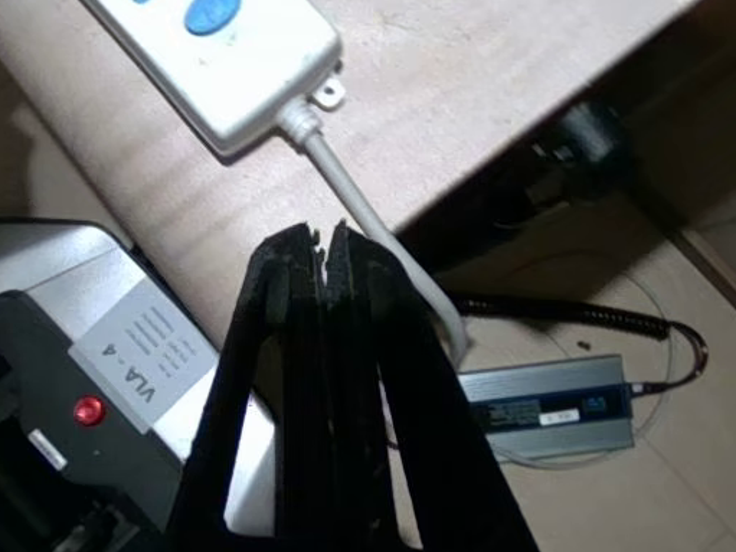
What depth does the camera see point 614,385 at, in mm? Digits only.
992
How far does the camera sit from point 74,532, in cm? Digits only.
74.1
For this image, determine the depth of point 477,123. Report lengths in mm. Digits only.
305
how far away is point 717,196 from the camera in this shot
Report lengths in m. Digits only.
0.900
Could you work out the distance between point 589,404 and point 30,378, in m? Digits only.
0.556
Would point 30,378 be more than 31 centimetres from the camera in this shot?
yes
